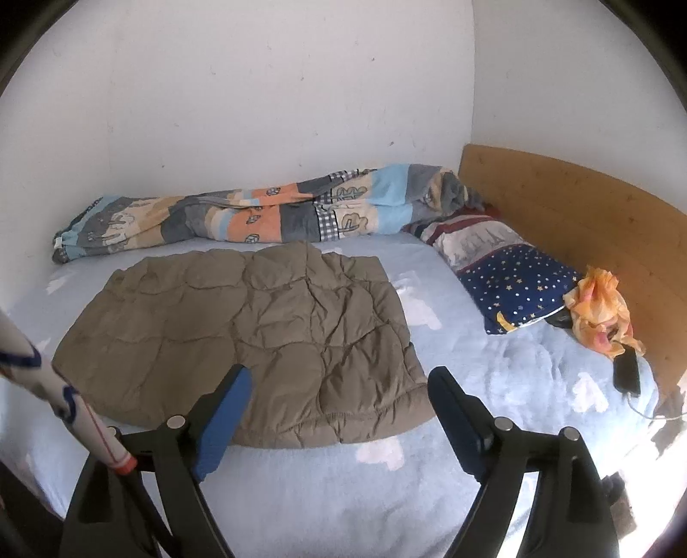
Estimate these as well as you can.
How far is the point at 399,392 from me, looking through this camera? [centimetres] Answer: 23.8 cm
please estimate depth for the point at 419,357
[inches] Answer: 15.4 in
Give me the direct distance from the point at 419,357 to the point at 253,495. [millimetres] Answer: 304 mm
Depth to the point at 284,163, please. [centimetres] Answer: 110.7 cm
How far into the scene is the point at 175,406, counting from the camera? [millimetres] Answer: 206 mm
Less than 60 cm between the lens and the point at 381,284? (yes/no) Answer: Yes
